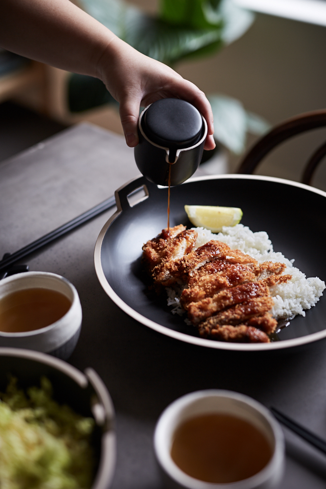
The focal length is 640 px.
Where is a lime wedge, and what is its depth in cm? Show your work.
Position in the image: (213, 216)
Edges: (188, 215), (240, 218)
Size in the image = √((240 − 188)² + (218 − 215)²) = 52 px
Physical size ≈ 5.7 cm
Distance from the camera = focal length × physical size ÷ size in the image = 640 × 5.7 ÷ 52 = 70.2 cm
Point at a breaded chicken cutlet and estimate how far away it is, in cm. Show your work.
Position in the image: (215, 284)
Edges: (149, 240), (276, 326)
Size in the image = √((276 − 149)² + (326 − 240)²) = 153 px
Physical size ≈ 14.4 cm
Distance from the camera = focal length × physical size ÷ size in the image = 640 × 14.4 ÷ 153 = 60.2 cm
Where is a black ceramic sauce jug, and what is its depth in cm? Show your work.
Position in the image: (169, 140)
Edges: (162, 184), (177, 98)
Size in the image = √((177 − 162)² + (184 − 98)²) = 87 px
Physical size ≈ 8.1 cm
Distance from the camera = focal length × physical size ÷ size in the image = 640 × 8.1 ÷ 87 = 59.6 cm
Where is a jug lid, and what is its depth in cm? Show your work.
Position in the image: (172, 123)
Edges: (142, 117), (201, 130)
Size in the image = √((201 − 142)² + (130 − 117)²) = 60 px
Physical size ≈ 5.5 cm
Distance from the camera = focal length × physical size ÷ size in the image = 640 × 5.5 ÷ 60 = 58.7 cm
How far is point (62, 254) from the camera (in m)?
0.687
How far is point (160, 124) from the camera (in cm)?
58.6
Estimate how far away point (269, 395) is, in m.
0.538
